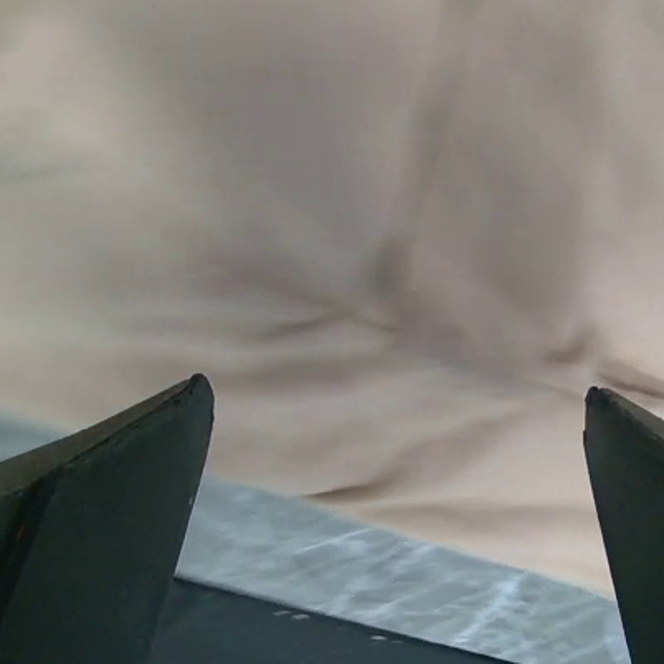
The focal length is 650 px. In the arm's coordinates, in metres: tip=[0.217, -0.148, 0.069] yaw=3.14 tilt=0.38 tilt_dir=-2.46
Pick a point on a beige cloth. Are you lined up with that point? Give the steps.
Beige cloth: pixel (415, 180)
Going straight down, the gripper lands at: (344, 264)
Offset right in the picture ≈ 0.022 m
Offset up in the picture ≈ 0.025 m
Picture right, in the arm's axes = (cos(yaw), sin(yaw)) = (cos(3.14), sin(3.14)) = (-1.000, 0.002)
Picture up, in the arm's axes = (-sin(yaw), cos(yaw)) = (-0.002, -1.000)
Move = offset right × picture right + offset up × picture up = 0.022 × (-1.000, 0.002) + 0.025 × (-0.002, -1.000) = (-0.022, -0.025) m
New position = tip + move = (0.217, -0.148) + (-0.022, -0.025) = (0.195, -0.173) m
Distance to move = √((-0.022)² + (-0.025)²) = 0.033 m
Lined up (within 0.02 m)? 0.033 ≥ 0.02, so no
